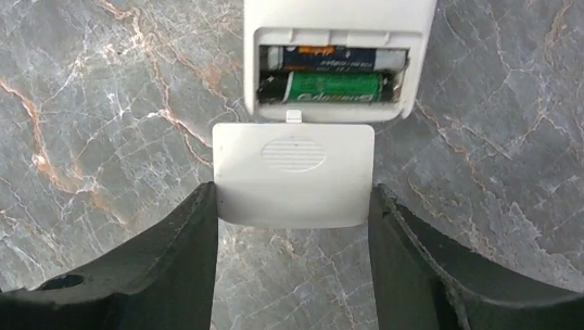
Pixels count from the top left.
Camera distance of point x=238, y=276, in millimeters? 227 millimeters
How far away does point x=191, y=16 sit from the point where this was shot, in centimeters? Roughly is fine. 21 centimeters
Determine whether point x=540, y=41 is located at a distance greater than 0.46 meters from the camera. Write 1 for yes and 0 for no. 0
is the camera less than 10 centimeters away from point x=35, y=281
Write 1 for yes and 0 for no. 0
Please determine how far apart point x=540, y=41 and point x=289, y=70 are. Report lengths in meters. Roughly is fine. 0.13 meters
